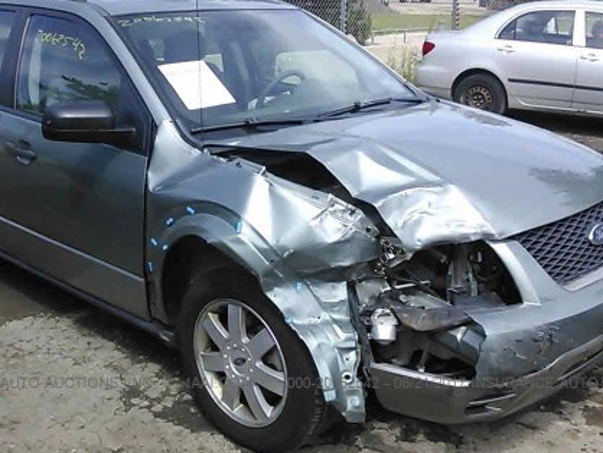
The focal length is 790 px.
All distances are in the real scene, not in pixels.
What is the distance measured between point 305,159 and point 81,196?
1.17 metres

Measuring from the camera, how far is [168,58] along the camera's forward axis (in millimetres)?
3668

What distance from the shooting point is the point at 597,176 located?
3.52 meters

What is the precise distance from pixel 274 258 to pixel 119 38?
4.77 ft

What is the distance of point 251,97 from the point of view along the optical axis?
12.3ft

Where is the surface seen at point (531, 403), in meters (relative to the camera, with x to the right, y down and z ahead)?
(0.86, 0.66, 3.02)

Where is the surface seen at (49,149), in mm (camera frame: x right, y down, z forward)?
(-1237, -379, 3852)

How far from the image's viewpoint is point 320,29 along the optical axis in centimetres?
459

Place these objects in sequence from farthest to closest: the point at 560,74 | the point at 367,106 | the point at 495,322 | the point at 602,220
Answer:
the point at 560,74
the point at 367,106
the point at 602,220
the point at 495,322

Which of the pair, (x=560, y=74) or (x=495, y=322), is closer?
(x=495, y=322)

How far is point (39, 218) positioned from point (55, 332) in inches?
27.1

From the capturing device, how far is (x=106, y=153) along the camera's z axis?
3.60m

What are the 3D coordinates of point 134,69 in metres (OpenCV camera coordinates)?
(-0.75, -0.71, 3.54)

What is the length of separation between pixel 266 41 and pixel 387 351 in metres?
1.90

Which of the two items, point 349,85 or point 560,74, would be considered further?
point 560,74

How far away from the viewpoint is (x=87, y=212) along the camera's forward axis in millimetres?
3714

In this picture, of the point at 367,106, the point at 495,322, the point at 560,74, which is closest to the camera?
the point at 495,322

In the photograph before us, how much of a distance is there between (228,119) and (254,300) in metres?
0.96

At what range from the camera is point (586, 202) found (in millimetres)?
3289

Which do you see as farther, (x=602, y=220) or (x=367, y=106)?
(x=367, y=106)

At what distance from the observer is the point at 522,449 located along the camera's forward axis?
3343 mm

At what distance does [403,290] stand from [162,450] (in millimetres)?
1203

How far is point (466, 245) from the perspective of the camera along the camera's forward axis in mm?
3035
